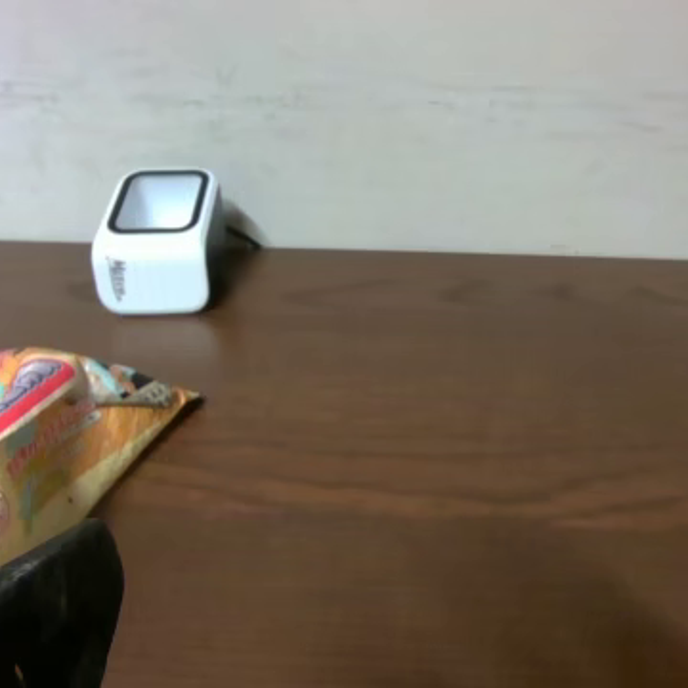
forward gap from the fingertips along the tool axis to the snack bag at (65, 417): 19.2 centimetres
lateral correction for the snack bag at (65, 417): left
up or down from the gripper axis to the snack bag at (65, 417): down
